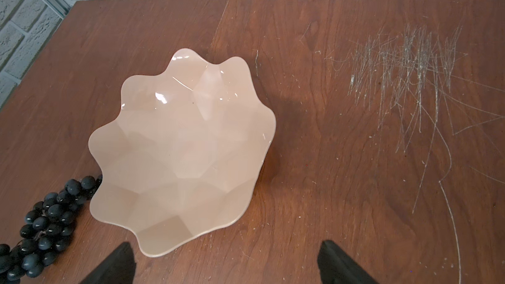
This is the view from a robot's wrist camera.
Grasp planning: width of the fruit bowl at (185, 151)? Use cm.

24.0cm

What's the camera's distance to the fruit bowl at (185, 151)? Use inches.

12.5in

